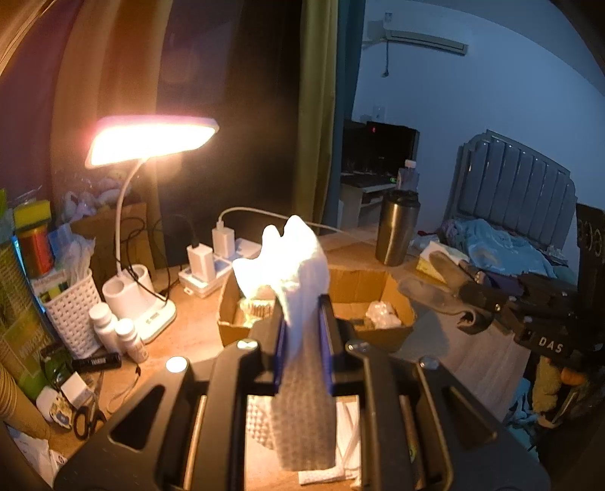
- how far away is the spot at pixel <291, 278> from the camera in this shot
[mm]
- roughly 110mm
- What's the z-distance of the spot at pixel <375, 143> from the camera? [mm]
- roughly 1706mm
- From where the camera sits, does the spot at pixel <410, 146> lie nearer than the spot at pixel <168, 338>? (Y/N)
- N
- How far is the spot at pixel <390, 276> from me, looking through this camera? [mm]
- roughly 361mm
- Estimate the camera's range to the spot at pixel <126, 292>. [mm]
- roughly 263mm
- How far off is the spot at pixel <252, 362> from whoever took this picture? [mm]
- roughly 73mm
